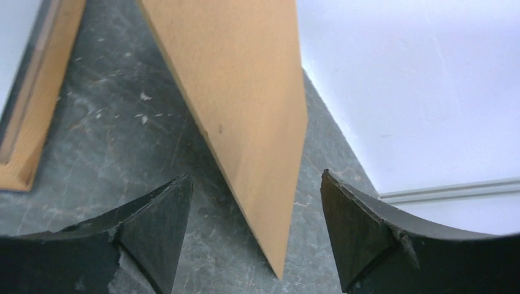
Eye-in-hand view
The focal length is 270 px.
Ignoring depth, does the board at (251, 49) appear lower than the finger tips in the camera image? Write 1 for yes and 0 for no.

0

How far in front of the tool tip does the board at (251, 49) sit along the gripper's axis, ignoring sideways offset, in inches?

4.0

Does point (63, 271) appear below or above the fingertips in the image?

below

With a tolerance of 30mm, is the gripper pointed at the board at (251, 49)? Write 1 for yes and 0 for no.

1

